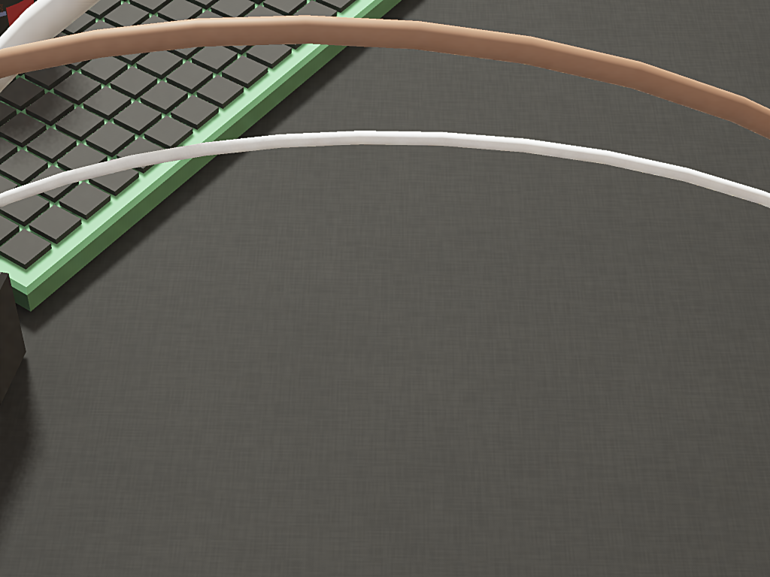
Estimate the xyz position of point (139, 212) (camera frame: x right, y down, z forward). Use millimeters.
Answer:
(-110, -34, 710)

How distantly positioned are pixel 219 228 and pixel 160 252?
30mm

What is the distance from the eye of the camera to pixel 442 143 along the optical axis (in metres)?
0.495

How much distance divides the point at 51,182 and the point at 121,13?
0.296m

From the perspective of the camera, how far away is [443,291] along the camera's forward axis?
0.687m

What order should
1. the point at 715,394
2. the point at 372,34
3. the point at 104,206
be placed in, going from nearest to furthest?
the point at 372,34 → the point at 715,394 → the point at 104,206

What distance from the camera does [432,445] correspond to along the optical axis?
0.627m

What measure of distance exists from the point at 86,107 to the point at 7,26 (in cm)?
7.5

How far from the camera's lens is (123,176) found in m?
0.711

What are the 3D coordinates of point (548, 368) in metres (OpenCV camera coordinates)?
(0.068, 0.033, 0.657)

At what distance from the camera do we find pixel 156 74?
0.765m

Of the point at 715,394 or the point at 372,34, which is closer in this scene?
the point at 372,34

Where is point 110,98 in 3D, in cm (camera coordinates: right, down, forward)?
(-13.1, -9.1, 75.0)

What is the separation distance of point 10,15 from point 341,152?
182 millimetres

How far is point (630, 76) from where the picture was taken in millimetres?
423

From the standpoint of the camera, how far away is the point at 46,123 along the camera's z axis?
74.0 cm

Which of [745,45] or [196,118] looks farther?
[745,45]

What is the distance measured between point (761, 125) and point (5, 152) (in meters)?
0.400

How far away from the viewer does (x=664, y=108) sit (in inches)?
30.59

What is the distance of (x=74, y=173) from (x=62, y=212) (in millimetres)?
180

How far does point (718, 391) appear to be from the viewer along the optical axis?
2.129 ft

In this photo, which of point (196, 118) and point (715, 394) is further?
point (196, 118)

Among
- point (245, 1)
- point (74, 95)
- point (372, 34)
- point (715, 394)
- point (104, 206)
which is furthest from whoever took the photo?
point (245, 1)
